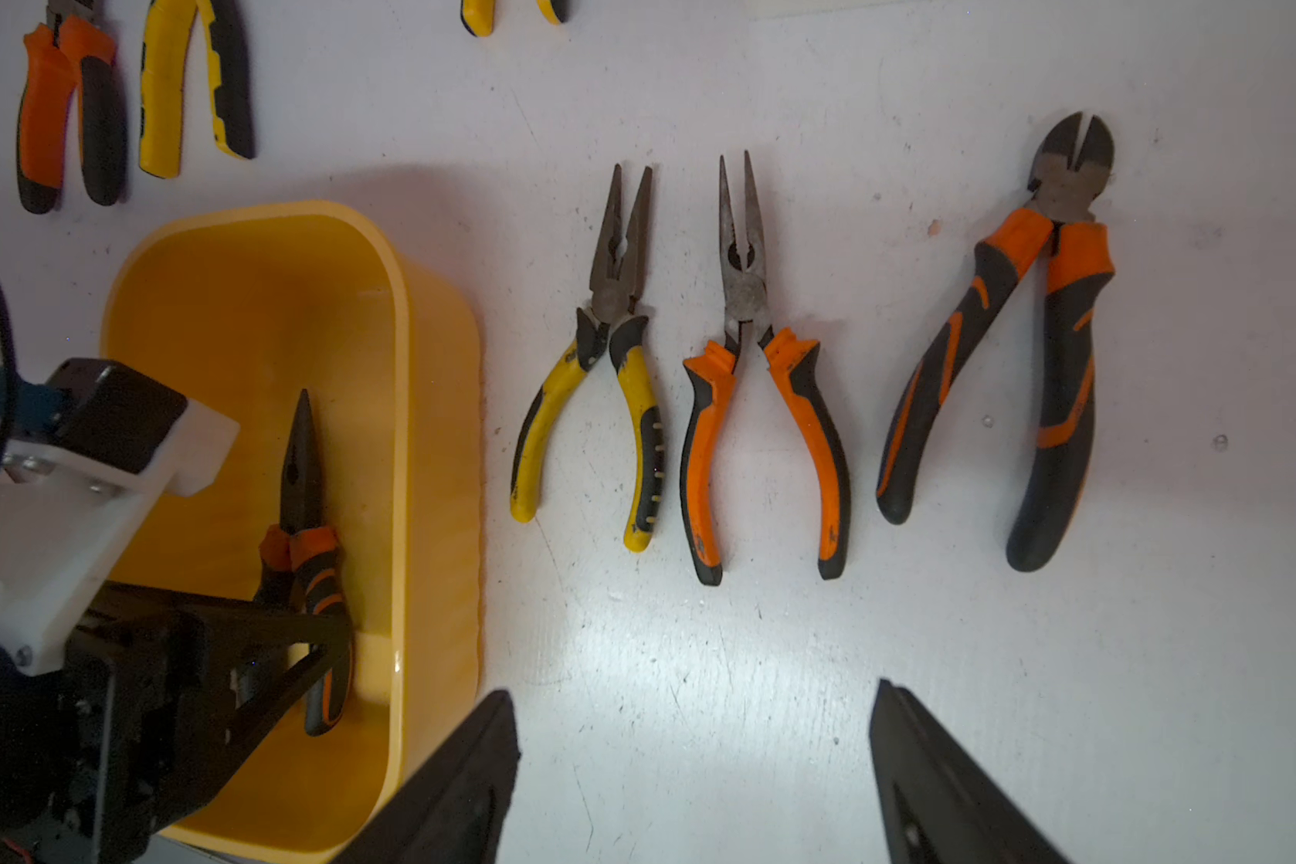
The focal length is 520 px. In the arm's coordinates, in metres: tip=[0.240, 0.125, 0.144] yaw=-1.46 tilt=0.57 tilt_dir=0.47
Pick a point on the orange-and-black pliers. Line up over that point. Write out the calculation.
Orange-and-black pliers: at (1054, 218)
Where the gripper would land: (778, 569)
Offset right in the image ≈ 0.105 m
Offset up in the image ≈ 0.130 m
Image right, in the arm's axes = (cos(yaw), sin(yaw)) = (cos(-1.46), sin(-1.46)) = (0.111, -0.994)
Image up, in the arm's axes = (-sin(yaw), cos(yaw)) = (0.994, 0.111)
Move = offset right · image right + offset up · image up = 0.105 · (0.111, -0.994) + 0.130 · (0.994, 0.111) = (0.141, -0.090) m
New position = tip + move = (0.240, 0.125) + (0.141, -0.090) = (0.381, 0.035) m
Distance to move = √(0.141² + (-0.090)²) = 0.167 m
Lined up to begin with (within 0.02 m)? 0.167 ≥ 0.02, so no
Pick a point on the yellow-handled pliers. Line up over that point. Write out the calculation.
Yellow-handled pliers: at (612, 328)
Where the gripper would land: (778, 569)
Offset right in the image ≈ -0.074 m
Offset up in the image ≈ 0.100 m
Image right, in the arm's axes = (cos(yaw), sin(yaw)) = (cos(-1.46), sin(-1.46)) = (0.111, -0.994)
Image up, in the arm's axes = (-sin(yaw), cos(yaw)) = (0.994, 0.111)
Move = offset right · image right + offset up · image up = -0.074 · (0.111, -0.994) + 0.100 · (0.994, 0.111) = (0.091, 0.085) m
New position = tip + move = (0.240, 0.125) + (0.091, 0.085) = (0.331, 0.210) m
Distance to move = √(0.091² + 0.085²) = 0.125 m
Lined up to begin with (within 0.02 m)? 0.125 ≥ 0.02, so no
